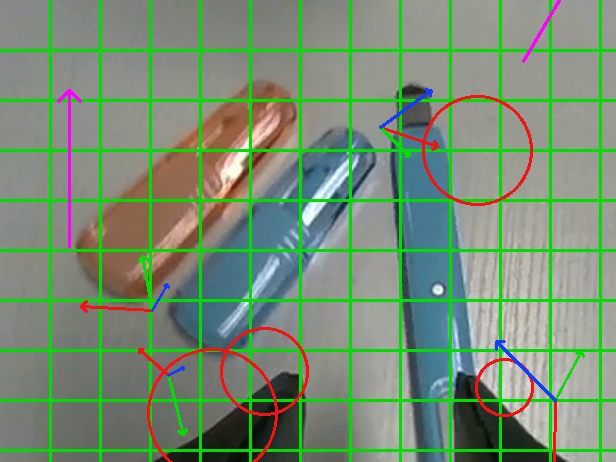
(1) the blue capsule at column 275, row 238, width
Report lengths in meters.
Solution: 0.025 m.
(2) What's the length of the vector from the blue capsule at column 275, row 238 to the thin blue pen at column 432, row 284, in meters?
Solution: 0.053 m.
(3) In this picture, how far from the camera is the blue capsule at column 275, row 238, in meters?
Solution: 0.227 m.
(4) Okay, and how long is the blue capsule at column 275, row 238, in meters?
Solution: 0.087 m.
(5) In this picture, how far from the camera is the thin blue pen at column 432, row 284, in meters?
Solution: 0.235 m.
